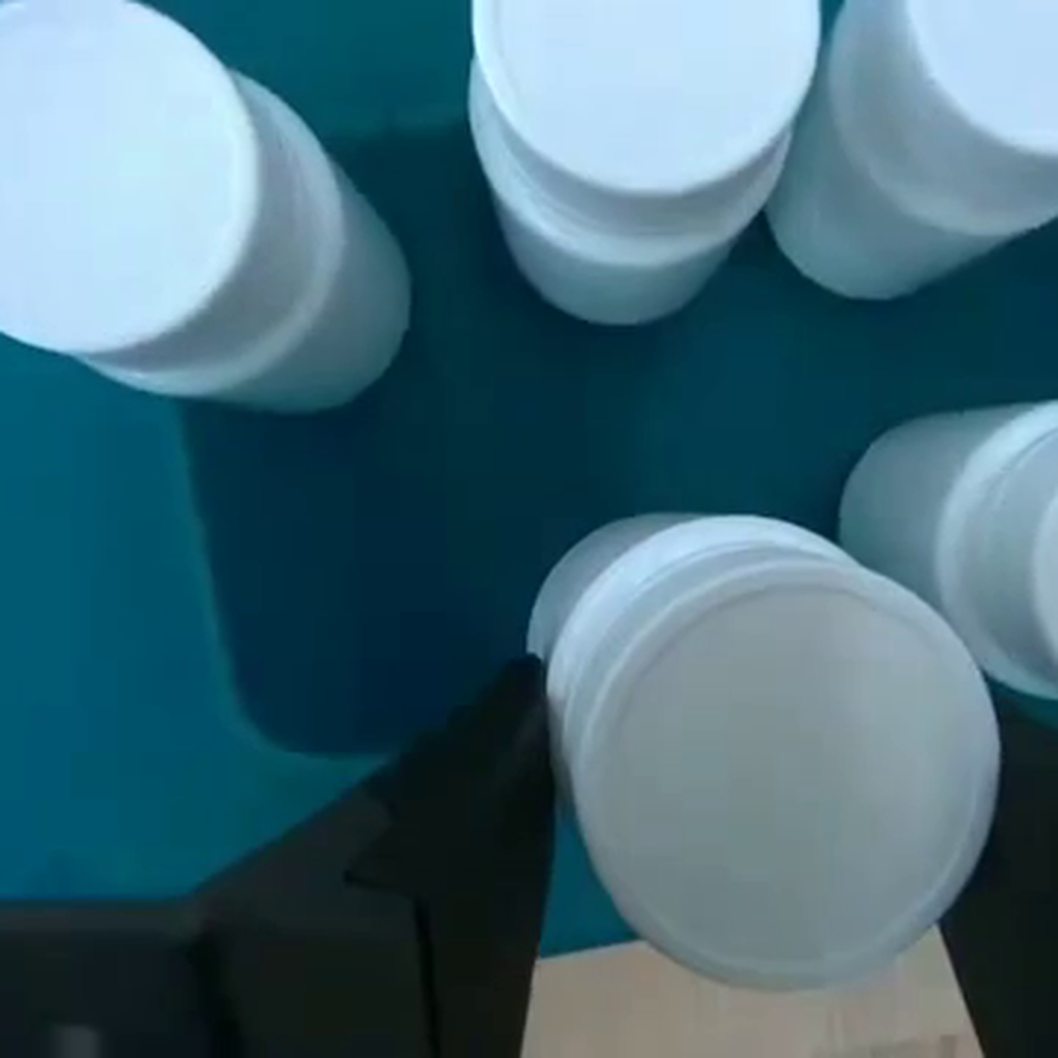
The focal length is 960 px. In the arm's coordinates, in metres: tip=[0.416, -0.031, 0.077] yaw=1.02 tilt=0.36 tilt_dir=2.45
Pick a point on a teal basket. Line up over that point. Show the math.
Teal basket: at (201, 592)
Spot straight below the gripper: (731, 703)
Gap right in the image ≈ -0.084 m
Gap up in the image ≈ 0.011 m
Image right, in the arm's axes = (cos(yaw), sin(yaw)) = (cos(1.02), sin(1.02)) = (0.523, 0.852)
Image up, in the arm's axes = (-sin(yaw), cos(yaw)) = (-0.852, 0.523)
Move = gap right · image right + gap up · image up = -0.084 · (0.523, 0.852) + 0.011 · (-0.852, 0.523) = (-0.053, -0.066) m
Goal = tip + move = (0.416, -0.031) + (-0.053, -0.066) = (0.363, -0.097) m
Length of the move = √((-0.053)² + (-0.066)²) = 0.085 m
Lined up already (within 0.02 m)? 0.085 ≥ 0.02, so no
